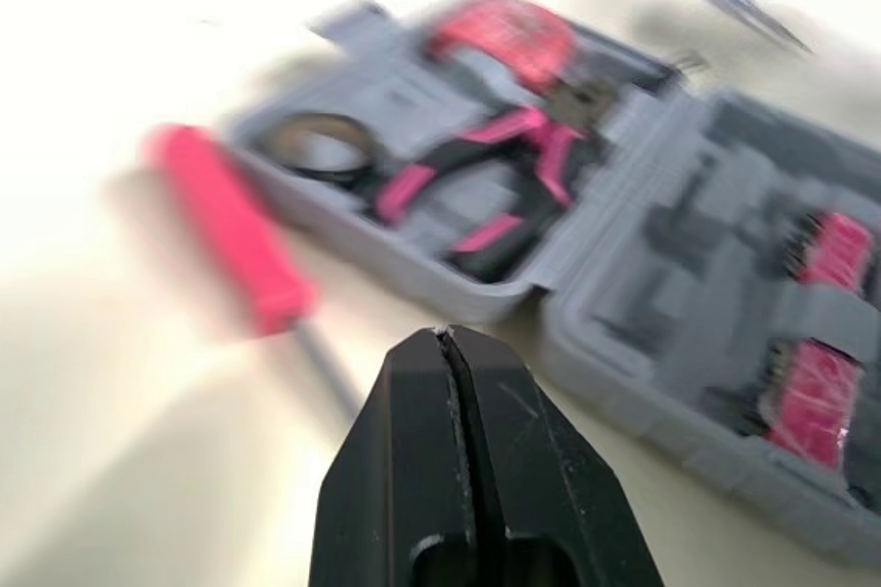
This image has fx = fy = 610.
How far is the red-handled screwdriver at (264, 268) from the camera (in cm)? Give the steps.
Real span ~ 1.8 cm
Endpoints: (238, 285), (288, 254)
Apparent span = sqrt((288 - 238)**2 + (285 - 254)**2) = 59 px
Distance from the camera = focal length * real span / apparent span = 610 * 1.8 / 59 = 18.6 cm
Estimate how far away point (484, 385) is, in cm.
7.2
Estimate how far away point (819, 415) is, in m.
0.168
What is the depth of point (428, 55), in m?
0.285
